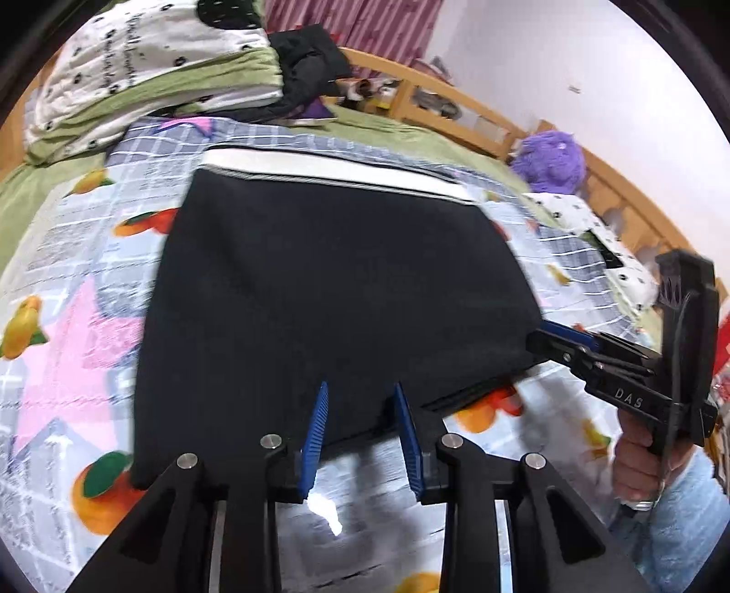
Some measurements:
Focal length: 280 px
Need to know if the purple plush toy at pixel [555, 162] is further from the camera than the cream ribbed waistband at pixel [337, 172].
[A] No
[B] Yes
B
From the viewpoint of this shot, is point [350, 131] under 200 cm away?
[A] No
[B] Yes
B
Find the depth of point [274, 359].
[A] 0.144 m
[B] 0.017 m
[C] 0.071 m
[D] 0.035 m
A
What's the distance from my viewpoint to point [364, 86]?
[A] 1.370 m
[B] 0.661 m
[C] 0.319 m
A
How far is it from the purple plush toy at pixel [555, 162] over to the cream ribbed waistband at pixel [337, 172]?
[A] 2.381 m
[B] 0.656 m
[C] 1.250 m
C
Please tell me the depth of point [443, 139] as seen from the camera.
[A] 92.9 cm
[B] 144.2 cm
A
